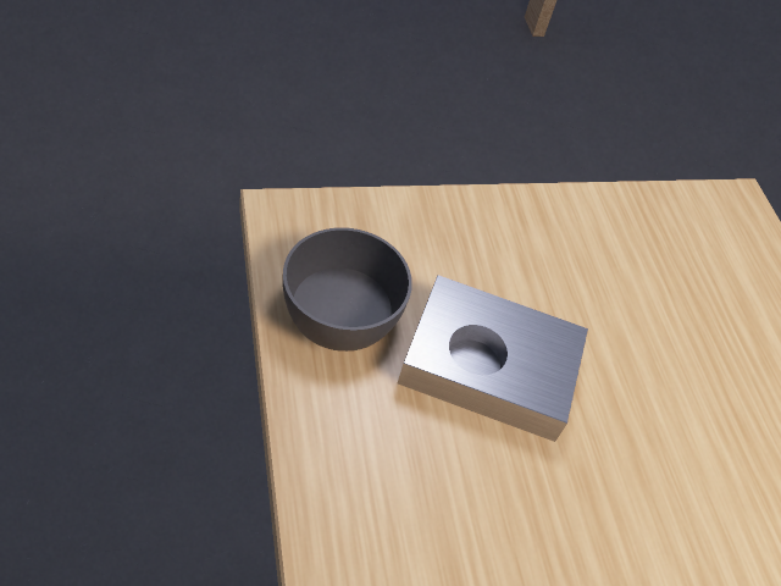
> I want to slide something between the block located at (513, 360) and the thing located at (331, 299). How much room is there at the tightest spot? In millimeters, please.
13 millimeters
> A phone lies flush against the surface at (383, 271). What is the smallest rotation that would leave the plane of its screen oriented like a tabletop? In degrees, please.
75°
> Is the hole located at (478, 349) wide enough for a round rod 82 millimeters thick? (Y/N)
N
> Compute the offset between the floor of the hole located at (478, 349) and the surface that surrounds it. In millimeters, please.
20 millimeters
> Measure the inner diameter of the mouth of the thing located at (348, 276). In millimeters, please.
92 millimeters
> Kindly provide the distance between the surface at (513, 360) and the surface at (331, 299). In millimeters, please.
150 millimeters
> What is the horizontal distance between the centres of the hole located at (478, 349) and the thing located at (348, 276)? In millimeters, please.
110 millimeters
